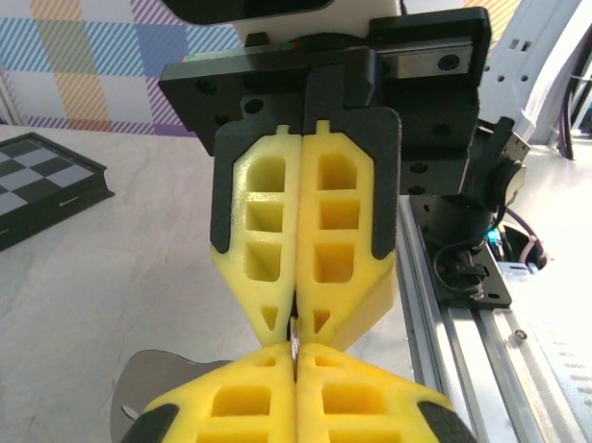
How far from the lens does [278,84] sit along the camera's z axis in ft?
0.383

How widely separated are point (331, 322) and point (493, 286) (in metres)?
0.338

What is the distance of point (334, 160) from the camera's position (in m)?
0.104

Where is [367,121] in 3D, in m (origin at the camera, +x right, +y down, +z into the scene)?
(0.019, -0.027, 0.101)

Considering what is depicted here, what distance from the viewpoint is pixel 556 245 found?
44.7cm

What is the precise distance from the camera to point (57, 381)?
290 millimetres

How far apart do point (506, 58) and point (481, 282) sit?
0.205m

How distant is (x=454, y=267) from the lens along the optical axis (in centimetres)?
38.4

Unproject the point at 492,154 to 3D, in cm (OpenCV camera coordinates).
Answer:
(17.0, -5.8, 32.6)

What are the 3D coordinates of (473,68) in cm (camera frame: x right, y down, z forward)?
(5.4, -4.7, 11.5)

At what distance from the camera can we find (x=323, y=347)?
86 millimetres

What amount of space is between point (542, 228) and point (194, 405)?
1.719ft

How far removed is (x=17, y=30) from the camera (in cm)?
64.8

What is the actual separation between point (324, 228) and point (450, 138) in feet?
0.205

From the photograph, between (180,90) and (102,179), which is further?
(102,179)

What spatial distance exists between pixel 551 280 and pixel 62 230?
1.801ft

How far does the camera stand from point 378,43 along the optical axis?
11.5cm

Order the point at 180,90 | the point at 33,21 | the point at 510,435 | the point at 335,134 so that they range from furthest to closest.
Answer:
the point at 33,21 > the point at 510,435 > the point at 180,90 > the point at 335,134

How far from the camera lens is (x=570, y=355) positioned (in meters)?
0.326

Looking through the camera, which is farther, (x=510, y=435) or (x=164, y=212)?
(x=164, y=212)

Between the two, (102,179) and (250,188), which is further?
(102,179)

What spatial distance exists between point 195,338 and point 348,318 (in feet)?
0.869

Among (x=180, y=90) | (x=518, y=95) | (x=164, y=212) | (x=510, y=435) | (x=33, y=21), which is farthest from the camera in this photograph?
(x=33, y=21)
